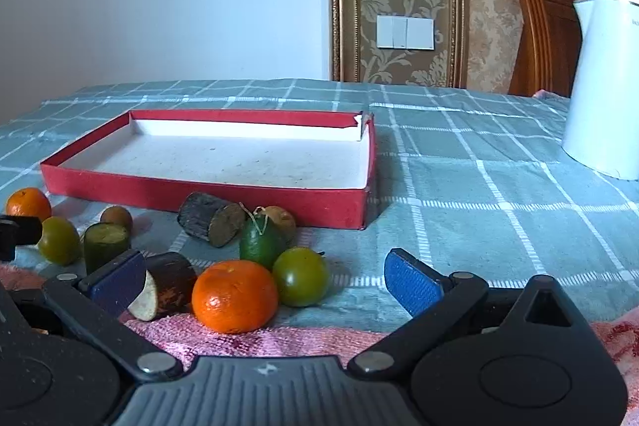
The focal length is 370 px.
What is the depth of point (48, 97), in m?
1.028
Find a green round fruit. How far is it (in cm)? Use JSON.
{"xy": [301, 273], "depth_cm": 19.6}
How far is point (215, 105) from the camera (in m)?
0.616
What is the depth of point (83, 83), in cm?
102.2
